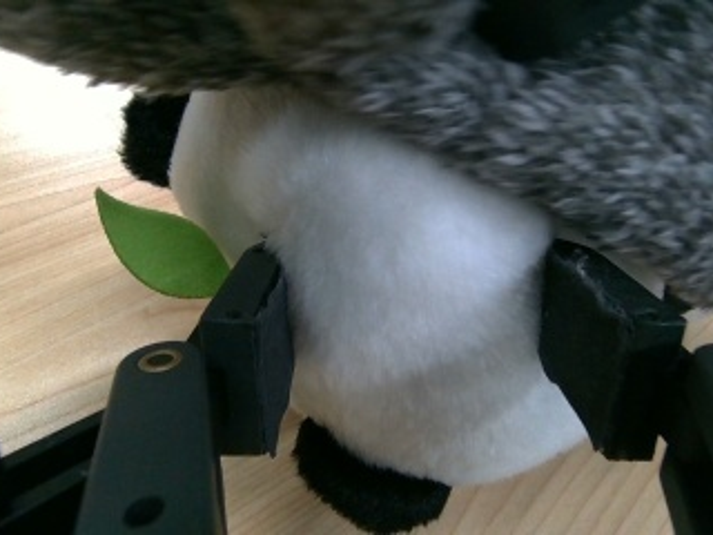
[request] Estimate depth: the spot seen at x=618, y=168. [millimeters] Reply in plain English.
[reply] About 79 millimeters from the camera.
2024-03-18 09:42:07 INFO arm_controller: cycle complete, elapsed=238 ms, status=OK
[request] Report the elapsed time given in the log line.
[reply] 238 ms
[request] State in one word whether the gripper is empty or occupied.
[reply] Occupied
[request] Determine the distance from the green leaf seen at x=163, y=250 to the spot seen at x=618, y=168. [millimeters] Reply in plain English.
[reply] That's roughly 97 millimeters.
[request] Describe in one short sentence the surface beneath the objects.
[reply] It is a light surface with a wood grain.
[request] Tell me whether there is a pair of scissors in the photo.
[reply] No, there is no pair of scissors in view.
